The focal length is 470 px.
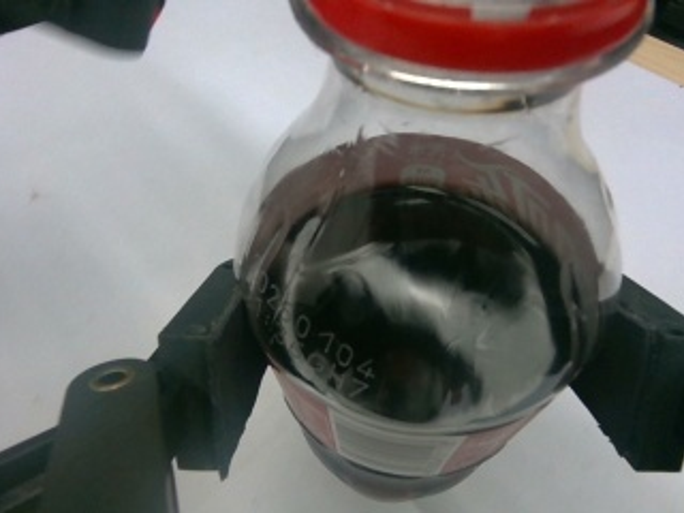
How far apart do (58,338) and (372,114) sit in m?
0.23

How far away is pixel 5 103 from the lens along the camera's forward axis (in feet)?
1.12

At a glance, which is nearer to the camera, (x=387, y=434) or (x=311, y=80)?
(x=387, y=434)

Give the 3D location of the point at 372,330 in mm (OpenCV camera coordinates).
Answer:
(5, 10, 66)

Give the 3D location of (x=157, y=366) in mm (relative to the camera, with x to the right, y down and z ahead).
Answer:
(-27, 16, 70)

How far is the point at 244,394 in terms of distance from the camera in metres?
0.08

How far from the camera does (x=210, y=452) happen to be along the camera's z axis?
72 millimetres

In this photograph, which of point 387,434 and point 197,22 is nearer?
point 387,434

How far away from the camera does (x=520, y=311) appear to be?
0.07 meters

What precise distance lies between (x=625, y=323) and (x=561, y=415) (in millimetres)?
146

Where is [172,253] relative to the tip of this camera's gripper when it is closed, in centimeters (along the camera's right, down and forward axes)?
(-10.7, -0.8, 14.7)

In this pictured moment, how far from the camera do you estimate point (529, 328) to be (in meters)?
0.07

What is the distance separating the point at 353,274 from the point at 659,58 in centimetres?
44.5

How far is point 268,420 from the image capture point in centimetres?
20.2

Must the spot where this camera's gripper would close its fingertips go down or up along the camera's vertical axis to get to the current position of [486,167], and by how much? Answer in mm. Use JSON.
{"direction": "up", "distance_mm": 18}

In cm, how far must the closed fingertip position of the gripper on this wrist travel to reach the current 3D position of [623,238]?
20.7

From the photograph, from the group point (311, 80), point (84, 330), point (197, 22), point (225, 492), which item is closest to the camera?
point (225, 492)

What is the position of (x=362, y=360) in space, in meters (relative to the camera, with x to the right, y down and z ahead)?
(0.003, 0.015, 0.067)

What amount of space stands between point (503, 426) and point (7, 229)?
11.66 inches

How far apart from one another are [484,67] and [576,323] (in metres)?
0.04

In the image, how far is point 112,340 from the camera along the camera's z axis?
22.8 centimetres

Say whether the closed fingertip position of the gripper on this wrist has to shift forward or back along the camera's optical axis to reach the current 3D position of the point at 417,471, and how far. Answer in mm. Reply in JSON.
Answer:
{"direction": "back", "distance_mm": 27}

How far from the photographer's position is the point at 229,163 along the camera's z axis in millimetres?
301

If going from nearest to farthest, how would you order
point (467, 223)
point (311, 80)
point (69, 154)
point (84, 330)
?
point (467, 223), point (84, 330), point (69, 154), point (311, 80)

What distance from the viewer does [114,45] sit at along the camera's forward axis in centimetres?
12.9

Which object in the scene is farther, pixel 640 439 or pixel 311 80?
pixel 311 80

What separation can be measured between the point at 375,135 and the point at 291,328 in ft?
0.10
